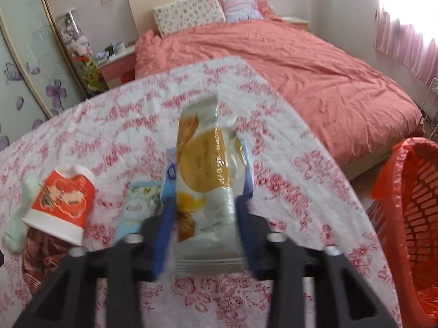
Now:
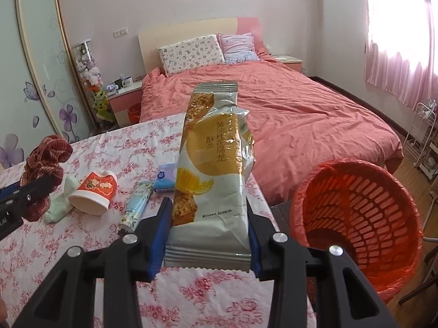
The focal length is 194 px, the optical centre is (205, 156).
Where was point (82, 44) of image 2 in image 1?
[67, 14]
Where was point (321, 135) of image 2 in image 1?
[350, 100]
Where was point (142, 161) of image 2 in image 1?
[135, 141]
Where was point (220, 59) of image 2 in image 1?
[221, 18]
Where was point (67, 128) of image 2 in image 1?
[56, 104]
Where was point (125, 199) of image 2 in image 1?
[110, 220]
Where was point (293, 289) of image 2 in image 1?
on the gripper
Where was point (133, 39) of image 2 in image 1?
[123, 3]
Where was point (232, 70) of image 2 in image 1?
[235, 29]
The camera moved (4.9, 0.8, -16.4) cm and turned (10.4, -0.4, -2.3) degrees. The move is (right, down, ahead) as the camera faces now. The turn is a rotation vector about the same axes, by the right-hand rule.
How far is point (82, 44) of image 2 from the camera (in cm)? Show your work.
In image 1: (67, 14)
Lens distortion: too large to triangulate
Estimated depth ≈ 157.9 cm
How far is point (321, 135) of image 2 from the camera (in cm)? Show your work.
In image 1: (350, 100)
Lens distortion: too large to triangulate
Estimated depth ≈ 76.1 cm
